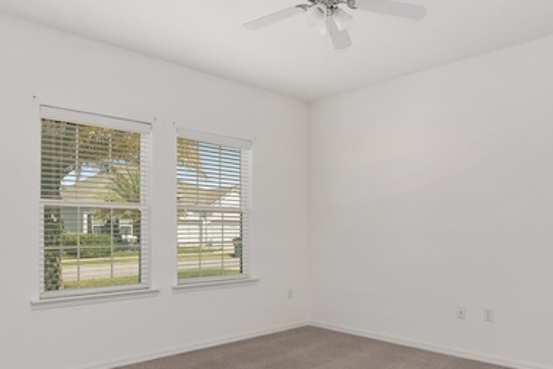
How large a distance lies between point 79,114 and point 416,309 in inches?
139

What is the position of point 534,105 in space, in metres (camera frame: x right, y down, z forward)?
(2.17, -0.67, 3.64)

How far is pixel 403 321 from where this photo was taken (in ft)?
14.6

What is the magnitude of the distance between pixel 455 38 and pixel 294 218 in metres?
2.73

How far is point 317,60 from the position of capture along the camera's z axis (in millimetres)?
4367

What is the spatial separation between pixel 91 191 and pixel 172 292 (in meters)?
1.17

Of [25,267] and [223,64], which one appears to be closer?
[25,267]

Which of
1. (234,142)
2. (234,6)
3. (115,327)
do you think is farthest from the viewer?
(234,142)

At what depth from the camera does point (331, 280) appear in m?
5.30

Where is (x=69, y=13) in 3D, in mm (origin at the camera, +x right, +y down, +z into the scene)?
(-1481, -1225, 3687)

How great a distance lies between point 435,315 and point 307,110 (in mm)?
2965

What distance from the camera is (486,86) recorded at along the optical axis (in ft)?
13.1

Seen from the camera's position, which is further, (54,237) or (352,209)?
(352,209)

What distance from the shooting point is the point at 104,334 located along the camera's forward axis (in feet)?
13.1

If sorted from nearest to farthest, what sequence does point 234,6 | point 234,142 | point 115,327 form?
point 234,6 < point 115,327 < point 234,142

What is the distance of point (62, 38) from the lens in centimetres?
400

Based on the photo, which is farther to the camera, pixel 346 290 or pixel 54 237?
pixel 346 290

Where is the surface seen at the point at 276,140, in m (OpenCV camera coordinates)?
(0.02, -0.50, 5.44)

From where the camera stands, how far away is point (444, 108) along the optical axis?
4.32 meters

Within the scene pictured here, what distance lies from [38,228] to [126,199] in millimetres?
745

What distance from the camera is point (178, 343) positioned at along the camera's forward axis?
441 cm

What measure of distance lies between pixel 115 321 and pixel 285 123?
9.39 ft

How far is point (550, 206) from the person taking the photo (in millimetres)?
3452
